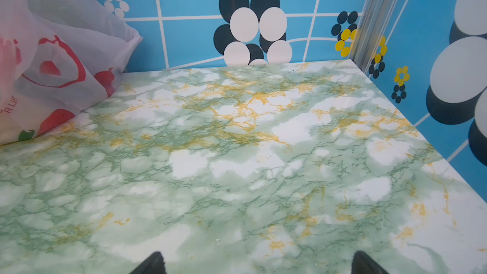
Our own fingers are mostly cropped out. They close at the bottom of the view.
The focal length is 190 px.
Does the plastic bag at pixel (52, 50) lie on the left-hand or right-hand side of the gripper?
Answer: left
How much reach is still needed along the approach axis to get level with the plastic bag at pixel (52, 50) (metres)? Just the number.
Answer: 0.18
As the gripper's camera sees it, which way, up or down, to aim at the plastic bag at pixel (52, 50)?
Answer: up
